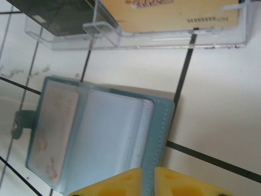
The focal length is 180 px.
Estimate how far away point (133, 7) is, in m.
0.118
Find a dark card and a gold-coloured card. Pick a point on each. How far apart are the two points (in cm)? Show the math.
Dark card: pixel (59, 13), depth ≈ 15.4 cm
Gold-coloured card: pixel (176, 11), depth ≈ 11.1 cm
Offset in the image plane ≈ 9.7 cm
Depth offset = 15.4 - 11.1 = 4.3 cm
Total distance = √(offset in the image plane² + depth offset²) = √(9.7² + 4.3²) = 10.6 cm
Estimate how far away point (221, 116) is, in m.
0.107
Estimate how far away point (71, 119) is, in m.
0.157
